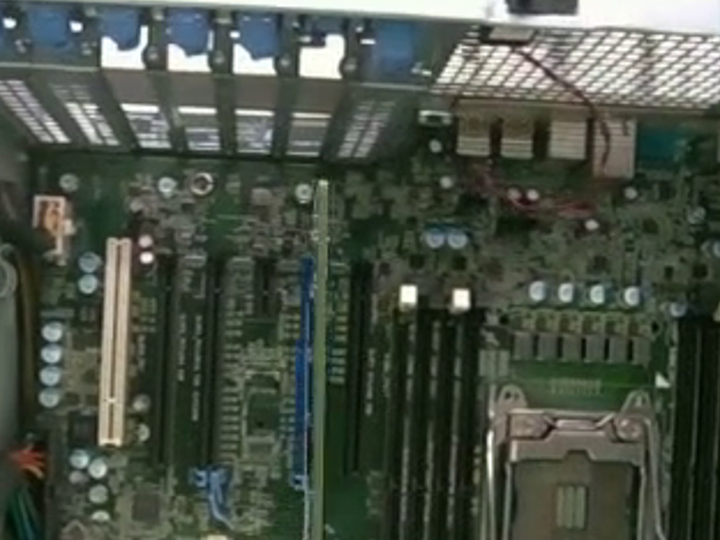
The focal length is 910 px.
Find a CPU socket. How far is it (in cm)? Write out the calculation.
Pixel: (571, 508)
Edge pixels: (484, 503), (659, 509)
Size in the image = √((659 - 484)² + (509 - 503)²) = 175 px
True size ≈ 7.8 cm
Depth = focal length · true size / size in the image = 910 · 7.8 / 175 = 40.6 cm
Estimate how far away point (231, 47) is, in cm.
27.6
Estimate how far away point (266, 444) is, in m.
0.390
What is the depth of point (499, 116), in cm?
37.0
